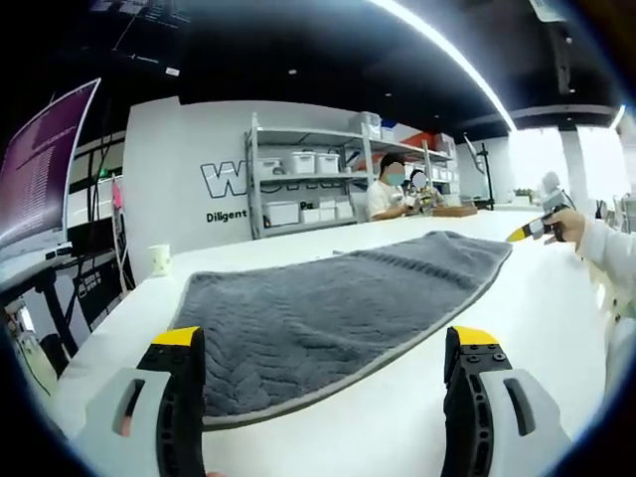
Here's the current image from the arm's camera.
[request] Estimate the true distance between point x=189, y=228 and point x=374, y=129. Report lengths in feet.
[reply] 9.7 ft
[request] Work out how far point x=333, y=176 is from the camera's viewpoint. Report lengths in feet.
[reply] 8.1 ft
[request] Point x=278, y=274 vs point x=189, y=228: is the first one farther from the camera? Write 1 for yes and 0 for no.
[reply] 0
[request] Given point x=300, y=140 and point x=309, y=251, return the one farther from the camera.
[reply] Point x=300, y=140
